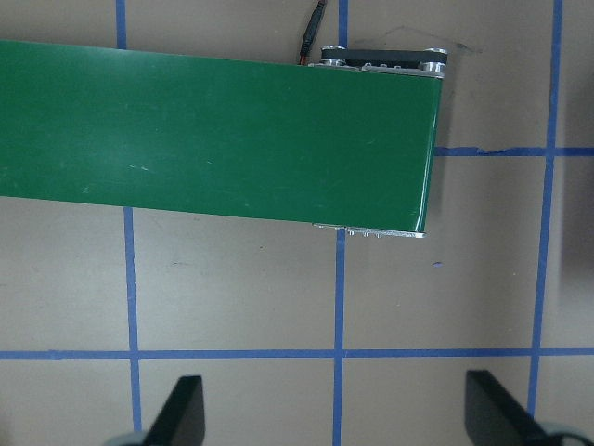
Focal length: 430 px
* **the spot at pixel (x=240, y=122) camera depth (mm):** 414
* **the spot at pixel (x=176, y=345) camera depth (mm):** 513
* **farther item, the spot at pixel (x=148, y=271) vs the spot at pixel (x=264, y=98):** spot at pixel (x=148, y=271)
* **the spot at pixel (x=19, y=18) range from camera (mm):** 464
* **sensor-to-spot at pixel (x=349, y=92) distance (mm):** 412
